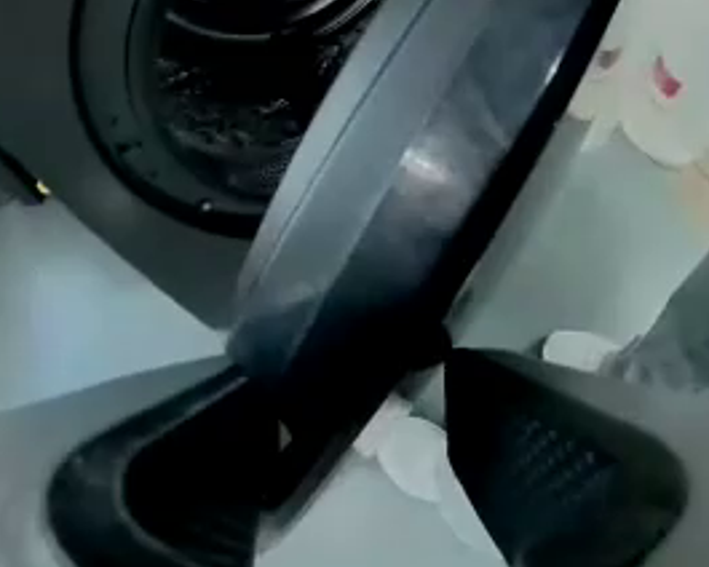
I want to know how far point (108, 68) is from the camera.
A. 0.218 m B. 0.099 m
A.
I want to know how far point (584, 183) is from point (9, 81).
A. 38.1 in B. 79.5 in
A.
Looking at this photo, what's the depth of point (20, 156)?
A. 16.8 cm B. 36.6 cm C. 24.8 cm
C.
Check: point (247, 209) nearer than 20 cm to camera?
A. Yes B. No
B.
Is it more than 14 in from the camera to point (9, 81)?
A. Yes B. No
B.
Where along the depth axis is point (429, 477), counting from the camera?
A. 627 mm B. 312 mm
A.
